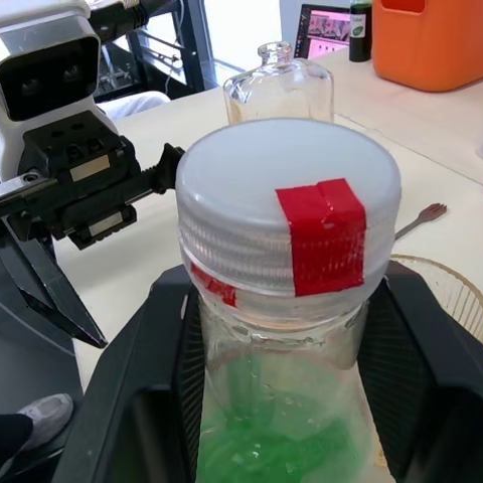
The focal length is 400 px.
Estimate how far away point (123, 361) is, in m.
0.06
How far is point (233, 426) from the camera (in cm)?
9.1
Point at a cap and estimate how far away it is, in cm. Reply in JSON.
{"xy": [288, 216], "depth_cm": 5.5}
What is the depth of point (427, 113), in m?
0.51
